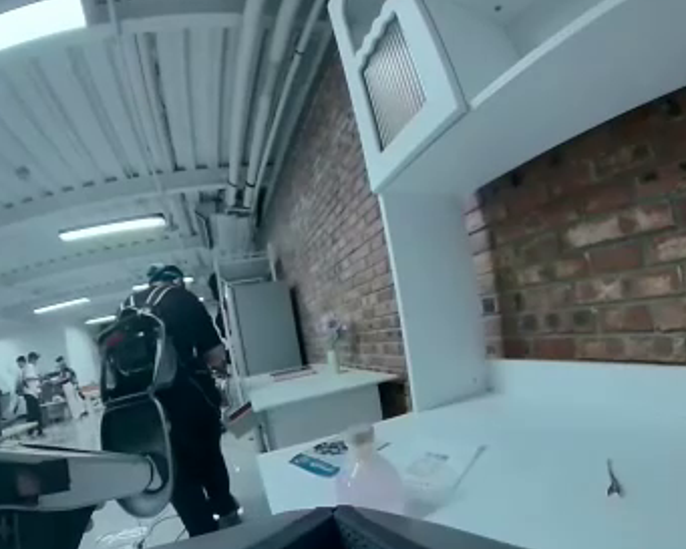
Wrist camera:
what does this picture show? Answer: a tilted view of a white desk with a cabinet above it against a brick wall, with a person in dark clothes standing nearby in a large room.
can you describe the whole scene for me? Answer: it's a big indoor space with a white ceiling, exposed pipes and long bright lights, and a brick wall runs along the right side. a white desk with a cabinet above it is in front, holding a clear pinkish bottle and a few small items. a person in dark clothes stands on the left facing away, and a few more people are farther back.
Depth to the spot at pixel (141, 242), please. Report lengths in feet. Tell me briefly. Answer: Maybe 12.9 feet.
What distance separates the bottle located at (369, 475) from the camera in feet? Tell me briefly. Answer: Its depth is about 0.9 feet.
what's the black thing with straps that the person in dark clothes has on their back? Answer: a backpack
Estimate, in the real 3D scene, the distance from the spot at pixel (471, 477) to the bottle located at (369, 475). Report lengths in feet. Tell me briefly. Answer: roughly 0.5 feet
